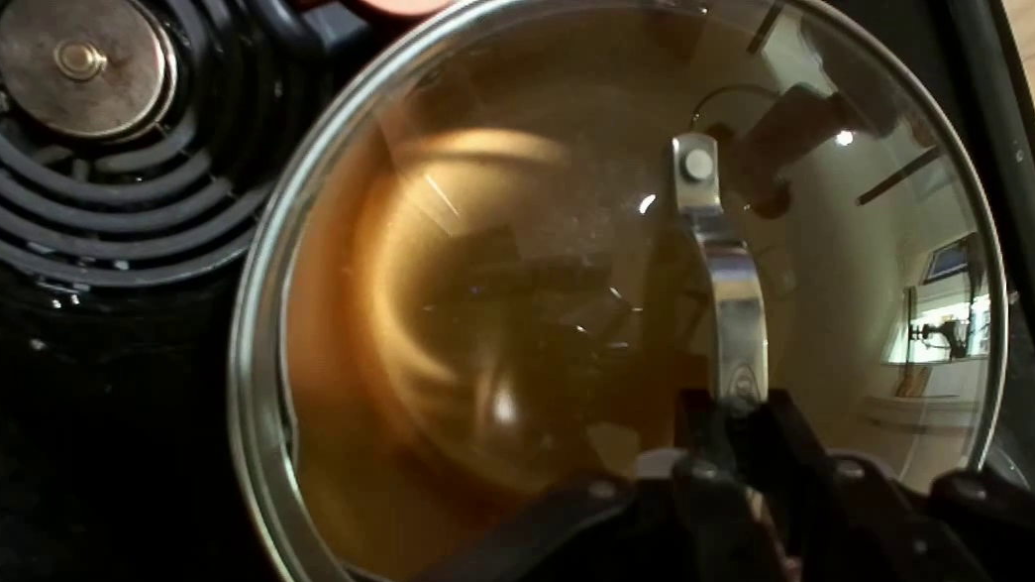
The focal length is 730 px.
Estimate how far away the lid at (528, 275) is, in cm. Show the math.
Actual span ≈ 20.9 cm
Edge pixels: (236, 327), (981, 195)
Span in the image = √((981 − 236)² + (327 − 195)²) = 757 px
Distance = focal length × actual span / span in the image = 730 × 20.9 / 757 = 20.2 cm
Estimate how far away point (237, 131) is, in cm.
31.6
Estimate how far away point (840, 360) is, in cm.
23.7
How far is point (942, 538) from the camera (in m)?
0.100
